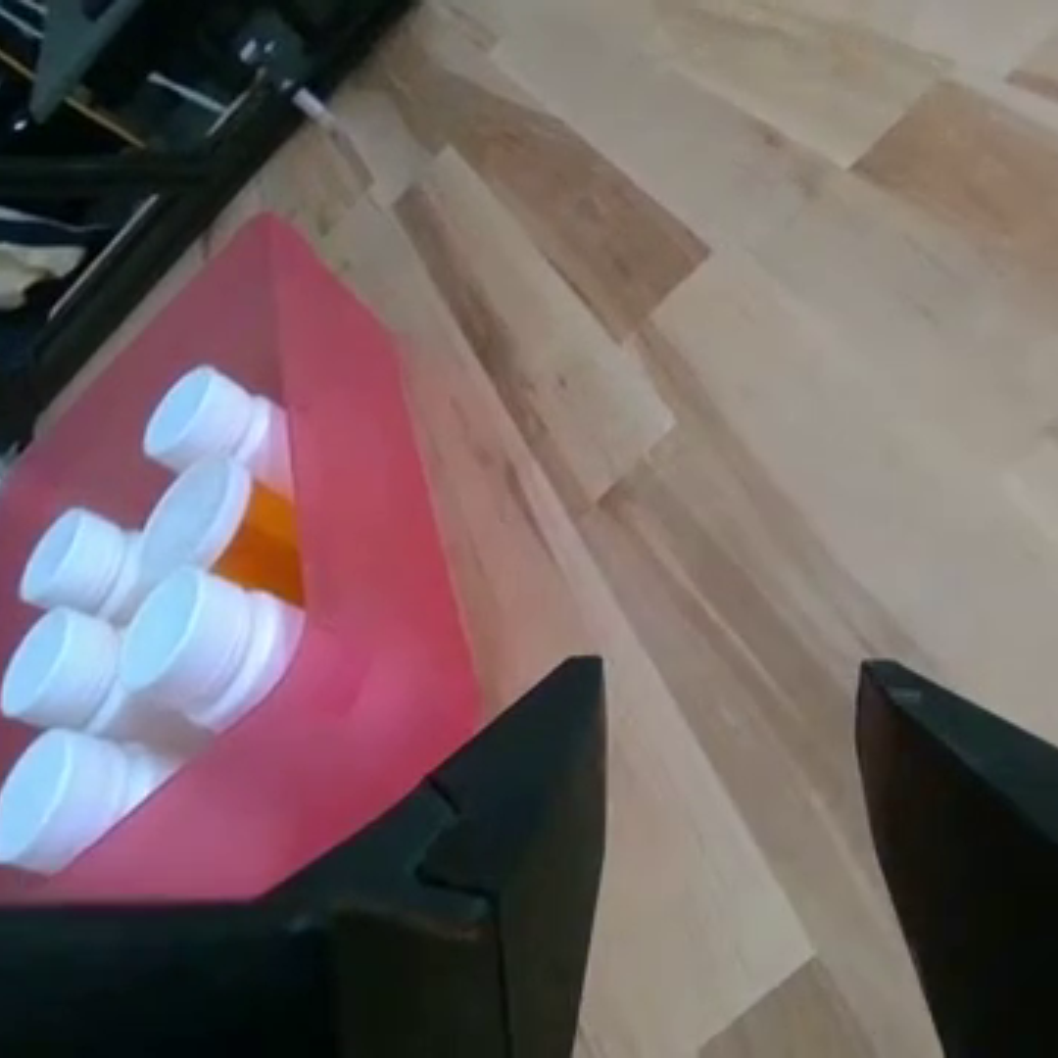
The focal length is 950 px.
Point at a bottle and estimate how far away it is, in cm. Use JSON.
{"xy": [210, 645], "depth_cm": 24.9}
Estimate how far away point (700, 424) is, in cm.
27.7
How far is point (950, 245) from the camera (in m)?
0.25
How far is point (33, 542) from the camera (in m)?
0.41
